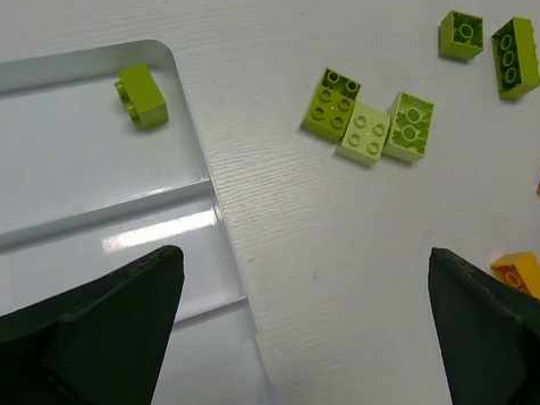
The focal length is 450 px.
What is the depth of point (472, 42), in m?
0.392
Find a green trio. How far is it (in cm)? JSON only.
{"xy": [362, 124], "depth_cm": 34.5}
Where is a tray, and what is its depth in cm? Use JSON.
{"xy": [209, 214], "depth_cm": 31.9}
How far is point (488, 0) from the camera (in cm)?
42.8
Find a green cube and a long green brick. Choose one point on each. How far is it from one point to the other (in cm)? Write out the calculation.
Green cube: at (461, 34), depth ≈ 38.3 cm
Long green brick: at (514, 58), depth ≈ 39.2 cm
Gap in the image plane ≈ 5.3 cm
Depth gap = 39.2 - 38.3 = 0.9 cm
Total distance = sqrt(gap in the image plane^2 + depth gap^2) = sqrt(5.3^2 + 0.9^2) = 5.4 cm
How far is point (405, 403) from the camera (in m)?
0.334
